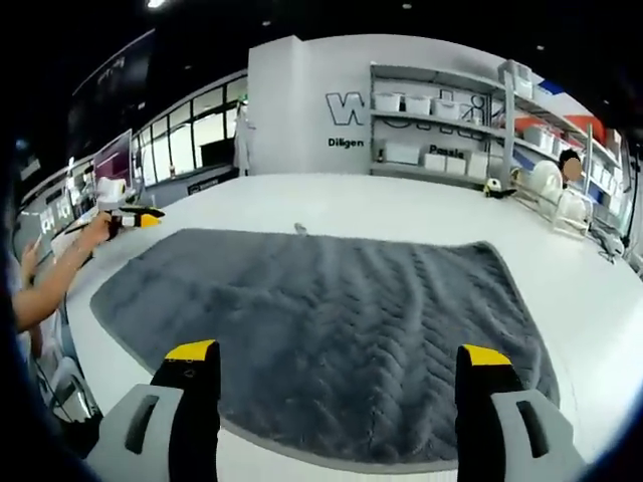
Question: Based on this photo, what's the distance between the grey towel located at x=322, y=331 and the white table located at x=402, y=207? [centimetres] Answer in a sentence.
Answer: The distance of the grey towel located at x=322, y=331 from the white table located at x=402, y=207 is about 47.0 centimetres.

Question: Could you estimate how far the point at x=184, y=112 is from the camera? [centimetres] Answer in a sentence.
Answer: The point at x=184, y=112 appears at a camera distance of 301.3 centimetres.

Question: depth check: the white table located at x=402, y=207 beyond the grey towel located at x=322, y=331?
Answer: Yes.

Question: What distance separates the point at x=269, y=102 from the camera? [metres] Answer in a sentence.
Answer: The point at x=269, y=102 lies at roughly 2.205 metres from the camera.

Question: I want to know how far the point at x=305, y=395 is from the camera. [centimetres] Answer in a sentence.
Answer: The point at x=305, y=395 appears at a camera distance of 13.8 centimetres.

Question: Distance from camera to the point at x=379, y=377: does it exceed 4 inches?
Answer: Yes.

